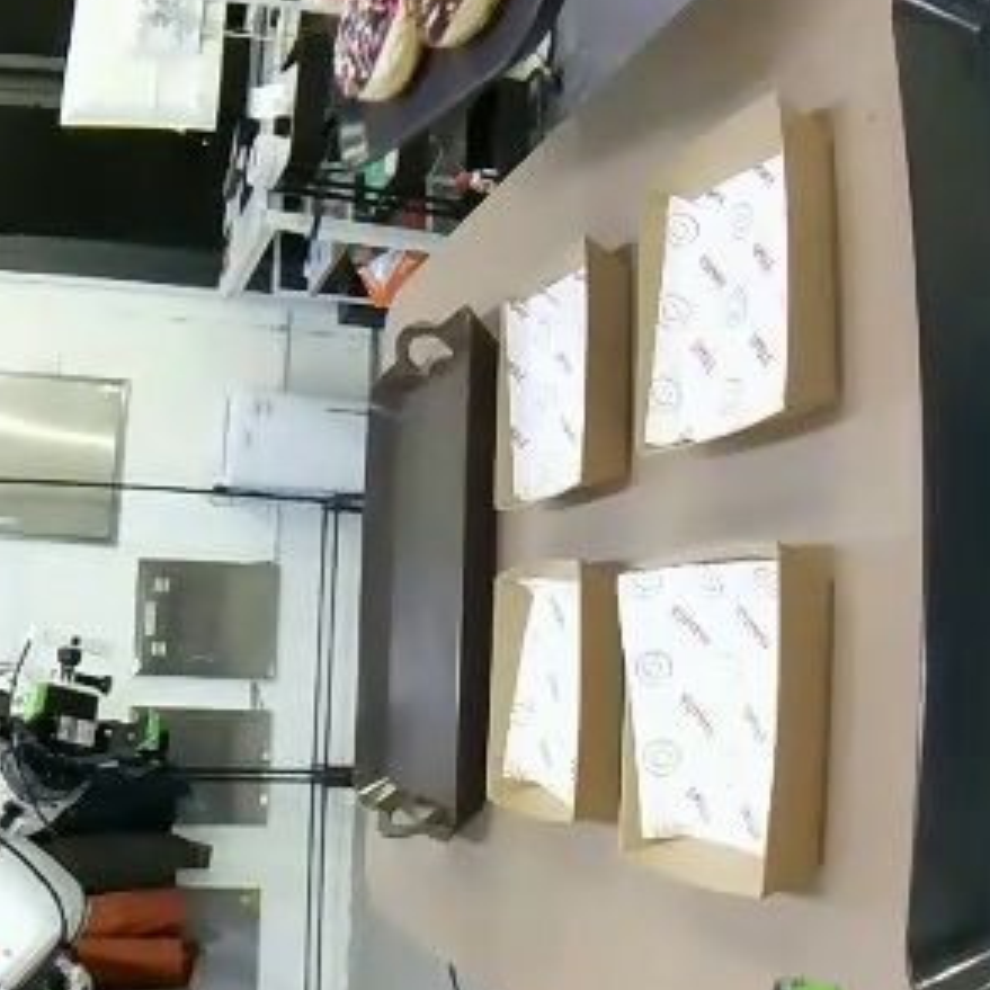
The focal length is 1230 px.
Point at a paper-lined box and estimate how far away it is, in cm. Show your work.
Position in the image: (728, 623)
Endpoints: (723, 552), (723, 890)
Size in the image = 890 − 552 = 338 px
Actual size ≈ 14.8 cm
Depth = focal length × actual size / size in the image = 1230 × 14.8 / 338 = 53.9 cm
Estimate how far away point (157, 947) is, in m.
3.902
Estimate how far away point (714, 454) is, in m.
0.579
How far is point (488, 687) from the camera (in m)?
0.867
